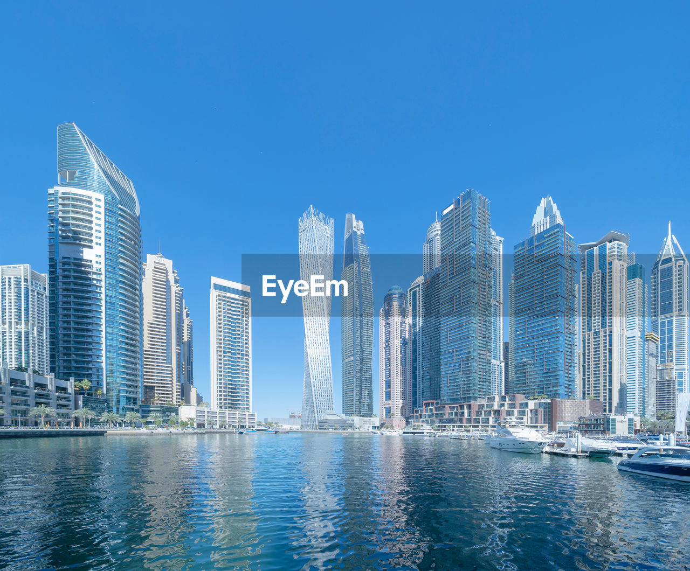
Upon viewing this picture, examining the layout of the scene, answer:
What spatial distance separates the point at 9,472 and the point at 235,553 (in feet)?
165

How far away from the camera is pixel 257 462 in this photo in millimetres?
74188

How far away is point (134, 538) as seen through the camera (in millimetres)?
28031

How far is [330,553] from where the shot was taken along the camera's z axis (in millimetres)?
26078

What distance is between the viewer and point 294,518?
112 ft

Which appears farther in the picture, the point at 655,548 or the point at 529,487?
the point at 529,487

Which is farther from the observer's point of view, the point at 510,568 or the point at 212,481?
the point at 212,481

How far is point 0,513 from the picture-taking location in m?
34.5

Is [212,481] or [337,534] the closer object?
[337,534]

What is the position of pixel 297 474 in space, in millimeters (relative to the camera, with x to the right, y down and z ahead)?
(-6588, 26464, 59062)

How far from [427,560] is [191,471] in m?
45.1

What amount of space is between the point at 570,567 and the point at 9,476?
206 ft

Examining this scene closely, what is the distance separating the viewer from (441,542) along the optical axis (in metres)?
28.6

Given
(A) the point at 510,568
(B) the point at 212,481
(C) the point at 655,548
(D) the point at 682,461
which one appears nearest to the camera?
(A) the point at 510,568

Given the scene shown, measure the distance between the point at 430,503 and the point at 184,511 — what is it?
22440 millimetres

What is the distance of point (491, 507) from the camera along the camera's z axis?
39719 millimetres

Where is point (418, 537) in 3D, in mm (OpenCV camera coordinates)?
(5130, 17701, 29703)

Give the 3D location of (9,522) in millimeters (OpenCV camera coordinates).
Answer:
(-25166, 17796, 31766)

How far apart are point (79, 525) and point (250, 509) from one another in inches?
503

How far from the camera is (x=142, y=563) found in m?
23.9

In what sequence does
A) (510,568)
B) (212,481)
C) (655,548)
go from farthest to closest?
(212,481)
(655,548)
(510,568)

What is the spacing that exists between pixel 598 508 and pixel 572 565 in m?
19.0

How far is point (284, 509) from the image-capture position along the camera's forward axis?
1458 inches
